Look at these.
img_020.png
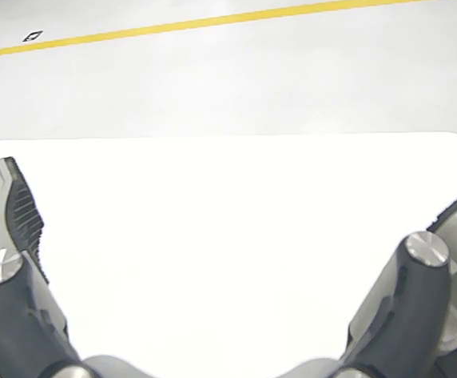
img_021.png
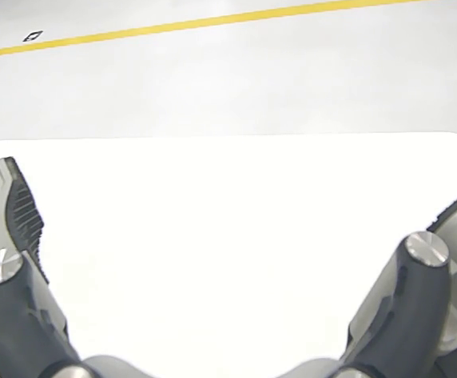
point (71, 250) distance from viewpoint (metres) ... 0.43
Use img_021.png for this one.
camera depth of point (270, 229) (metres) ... 0.38
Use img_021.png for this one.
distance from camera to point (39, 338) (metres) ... 0.07
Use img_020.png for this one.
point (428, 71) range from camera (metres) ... 1.33
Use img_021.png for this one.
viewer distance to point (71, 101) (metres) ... 1.81
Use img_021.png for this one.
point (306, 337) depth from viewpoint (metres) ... 0.31
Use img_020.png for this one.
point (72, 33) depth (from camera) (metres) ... 2.34
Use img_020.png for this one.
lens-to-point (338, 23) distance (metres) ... 1.70
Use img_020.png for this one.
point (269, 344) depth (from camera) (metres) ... 0.31
